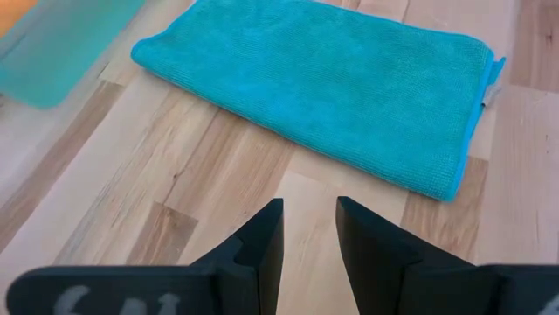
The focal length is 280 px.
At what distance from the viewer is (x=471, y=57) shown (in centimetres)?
22.9

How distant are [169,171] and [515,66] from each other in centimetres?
29.5

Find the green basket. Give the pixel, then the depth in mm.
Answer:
(52,47), 273 mm

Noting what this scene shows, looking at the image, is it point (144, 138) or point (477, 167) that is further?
point (144, 138)

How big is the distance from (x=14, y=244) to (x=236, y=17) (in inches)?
10.49

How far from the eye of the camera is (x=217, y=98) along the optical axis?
0.236 meters

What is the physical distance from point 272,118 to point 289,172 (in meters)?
0.045

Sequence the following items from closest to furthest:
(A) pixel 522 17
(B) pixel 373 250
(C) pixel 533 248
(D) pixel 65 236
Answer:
(B) pixel 373 250
(C) pixel 533 248
(D) pixel 65 236
(A) pixel 522 17

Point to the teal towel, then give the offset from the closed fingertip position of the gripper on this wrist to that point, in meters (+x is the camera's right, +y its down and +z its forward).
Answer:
[323, 83], offset (0.025, -0.083, 0.126)

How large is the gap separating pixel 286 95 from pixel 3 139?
26.2cm

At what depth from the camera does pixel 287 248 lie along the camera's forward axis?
19.0 cm

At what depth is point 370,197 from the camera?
19.8 centimetres

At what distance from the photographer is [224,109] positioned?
0.244 m

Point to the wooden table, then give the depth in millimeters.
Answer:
(132, 210), 214 millimeters

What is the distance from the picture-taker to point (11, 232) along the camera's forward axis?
216 mm

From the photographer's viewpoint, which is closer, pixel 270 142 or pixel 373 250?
pixel 373 250

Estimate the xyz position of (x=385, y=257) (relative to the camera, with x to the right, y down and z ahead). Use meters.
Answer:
(0.024, 0.022, 0.065)

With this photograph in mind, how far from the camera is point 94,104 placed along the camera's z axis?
10.33 inches

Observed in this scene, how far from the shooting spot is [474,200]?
189 mm

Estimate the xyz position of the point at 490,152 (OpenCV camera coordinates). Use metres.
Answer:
(0.150, -0.006, 0.202)
